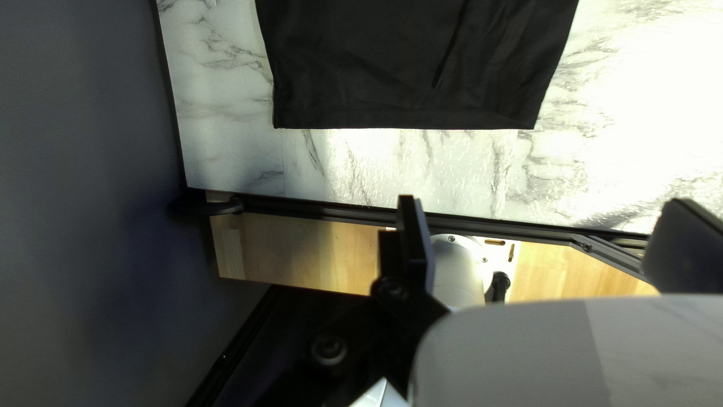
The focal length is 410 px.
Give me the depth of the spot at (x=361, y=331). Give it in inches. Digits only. 3.8
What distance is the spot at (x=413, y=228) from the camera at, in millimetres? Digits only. 120
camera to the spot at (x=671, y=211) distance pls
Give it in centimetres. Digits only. 13.5
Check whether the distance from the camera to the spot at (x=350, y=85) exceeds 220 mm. Yes.
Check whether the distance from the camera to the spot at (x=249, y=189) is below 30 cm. No.
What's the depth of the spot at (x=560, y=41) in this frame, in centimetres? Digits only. 44.8
